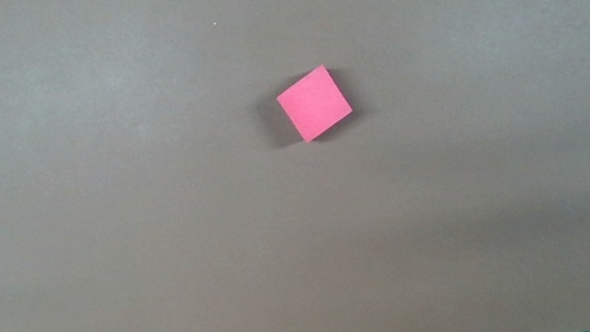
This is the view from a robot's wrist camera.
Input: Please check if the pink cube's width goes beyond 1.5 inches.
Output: Yes
